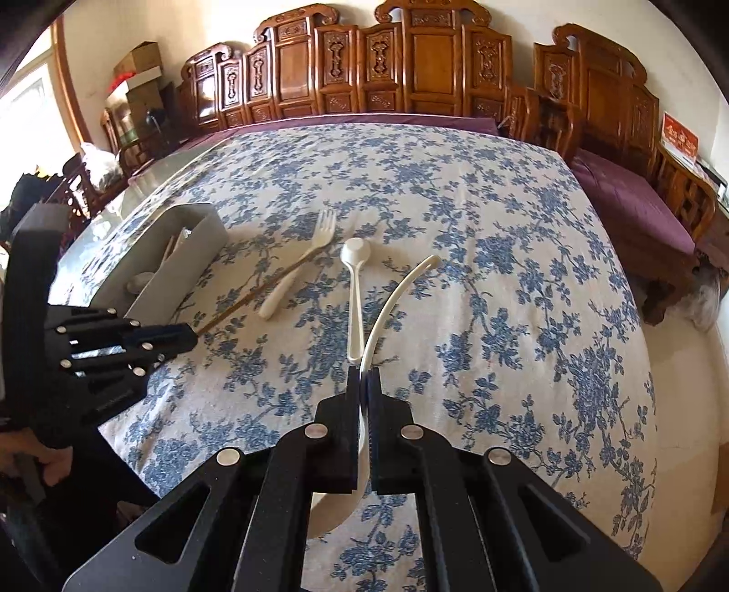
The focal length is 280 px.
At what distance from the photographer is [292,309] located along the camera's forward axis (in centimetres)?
26.1

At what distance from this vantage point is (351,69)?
0.983m

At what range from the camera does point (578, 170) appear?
58.1 centimetres

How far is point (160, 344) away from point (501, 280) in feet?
0.996

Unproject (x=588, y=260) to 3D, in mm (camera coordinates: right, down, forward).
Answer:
(284, -59, 266)

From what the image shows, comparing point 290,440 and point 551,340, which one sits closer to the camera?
point 290,440

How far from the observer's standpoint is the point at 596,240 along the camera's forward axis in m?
0.287

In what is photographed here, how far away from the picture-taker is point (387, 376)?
8.36 inches

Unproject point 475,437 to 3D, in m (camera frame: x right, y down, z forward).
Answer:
(0.081, 0.093, 0.174)

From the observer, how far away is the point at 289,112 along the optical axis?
1212 mm

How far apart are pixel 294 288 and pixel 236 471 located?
22.8cm

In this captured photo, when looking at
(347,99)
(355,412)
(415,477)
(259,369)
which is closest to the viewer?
(415,477)

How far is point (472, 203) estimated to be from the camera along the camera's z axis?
34.5 cm

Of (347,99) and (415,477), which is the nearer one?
(415,477)

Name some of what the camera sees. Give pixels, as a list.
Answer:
- large white rice paddle [391, 296]

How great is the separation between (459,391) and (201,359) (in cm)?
23.1

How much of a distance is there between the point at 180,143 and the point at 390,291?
208.9cm

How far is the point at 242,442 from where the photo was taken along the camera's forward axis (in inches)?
7.29
